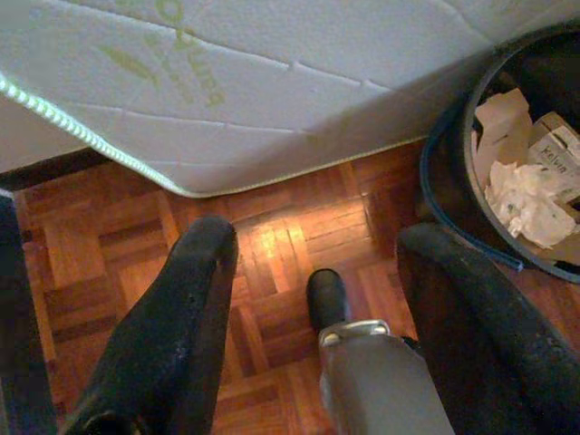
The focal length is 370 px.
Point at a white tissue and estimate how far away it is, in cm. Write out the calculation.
Pixel: (520, 194)
Endpoints: (508, 165), (558, 241)
Span in pixels = √((558 − 508)² + (241 − 165)²) = 91 px
True span ≈ 12.5 cm
Distance = focal length × true span / span in pixels = 370 × 12.5 / 91 = 50.8 cm
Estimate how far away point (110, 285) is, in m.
0.687
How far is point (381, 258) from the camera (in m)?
0.670
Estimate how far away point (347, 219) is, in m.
0.691
